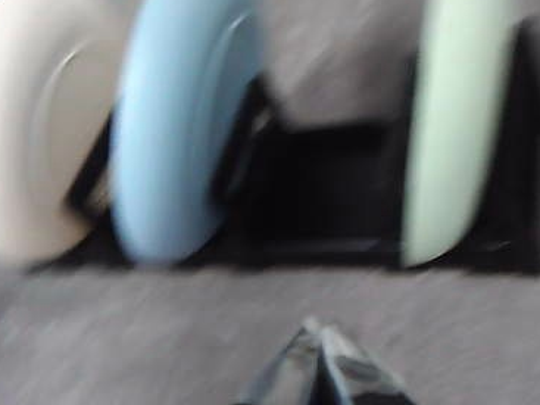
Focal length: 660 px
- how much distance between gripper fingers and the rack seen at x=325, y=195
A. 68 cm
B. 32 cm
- B
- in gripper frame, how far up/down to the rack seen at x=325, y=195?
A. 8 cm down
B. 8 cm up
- A
